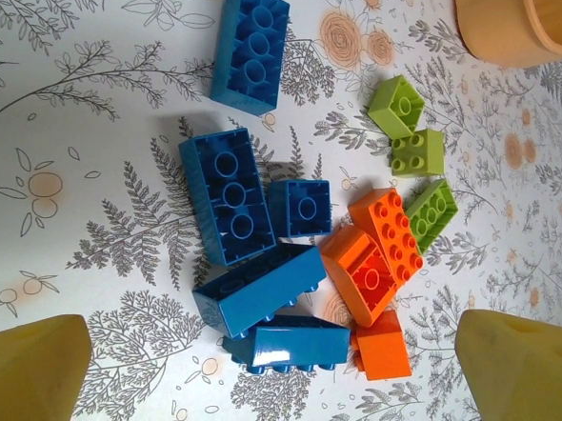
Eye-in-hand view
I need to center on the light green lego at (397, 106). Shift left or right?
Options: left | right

right

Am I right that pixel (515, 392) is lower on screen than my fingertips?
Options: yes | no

yes

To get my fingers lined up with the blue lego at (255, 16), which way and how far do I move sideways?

Left 0.8 centimetres.

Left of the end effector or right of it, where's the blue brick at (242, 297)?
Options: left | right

left

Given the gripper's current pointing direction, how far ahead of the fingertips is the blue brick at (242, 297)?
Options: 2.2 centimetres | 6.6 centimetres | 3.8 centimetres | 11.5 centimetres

6.6 centimetres

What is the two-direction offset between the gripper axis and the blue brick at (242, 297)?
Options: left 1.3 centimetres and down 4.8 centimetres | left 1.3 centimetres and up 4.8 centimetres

left 1.3 centimetres and down 4.8 centimetres

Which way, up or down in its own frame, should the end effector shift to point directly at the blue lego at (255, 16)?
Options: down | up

up

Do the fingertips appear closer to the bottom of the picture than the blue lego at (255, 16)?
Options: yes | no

yes

